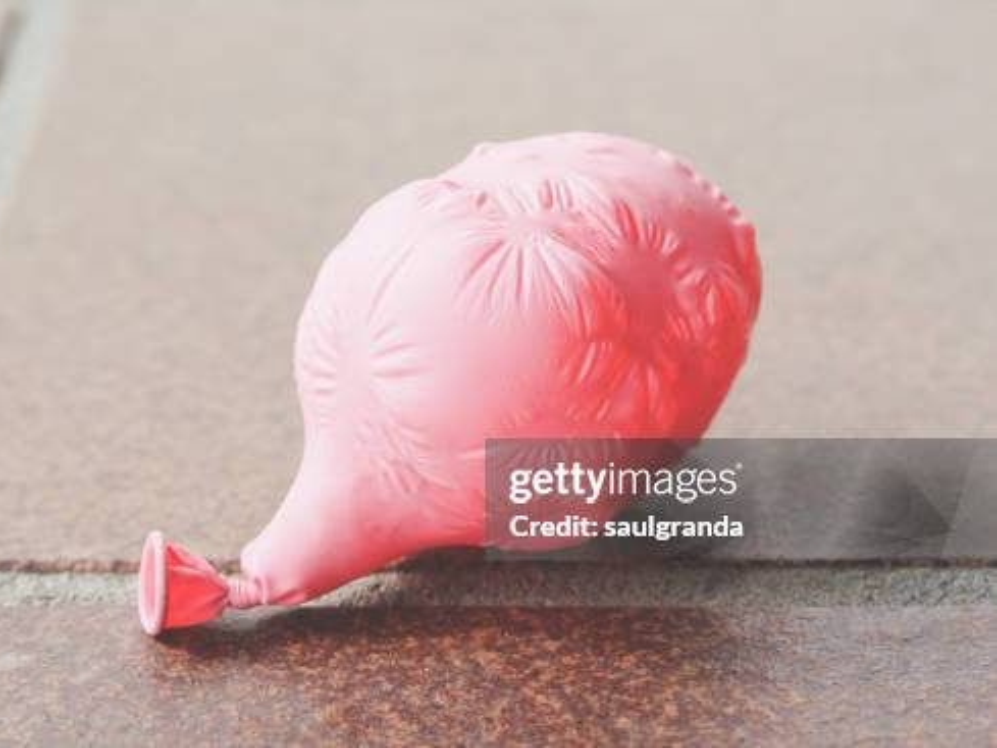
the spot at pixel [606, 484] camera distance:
46 cm.
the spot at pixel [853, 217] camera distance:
61 cm.
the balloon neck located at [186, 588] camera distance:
46 cm.
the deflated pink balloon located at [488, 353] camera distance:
44 cm.
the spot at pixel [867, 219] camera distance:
60 cm.
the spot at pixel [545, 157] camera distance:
47 cm.
